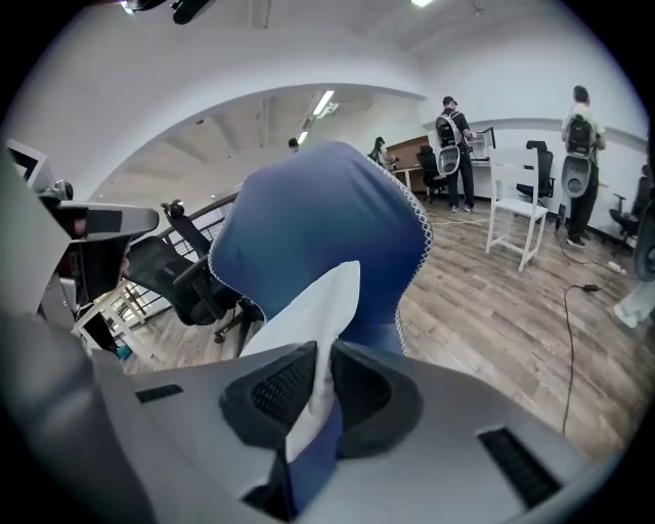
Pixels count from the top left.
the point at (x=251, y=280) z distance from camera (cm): 34.6
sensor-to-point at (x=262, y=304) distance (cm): 38.0
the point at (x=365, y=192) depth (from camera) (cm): 23.2
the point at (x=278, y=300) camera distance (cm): 36.0
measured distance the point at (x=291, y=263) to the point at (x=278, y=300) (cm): 11.2
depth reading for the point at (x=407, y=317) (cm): 78.3
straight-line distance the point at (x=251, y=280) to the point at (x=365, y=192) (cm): 31.0
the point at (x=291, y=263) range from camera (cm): 30.9
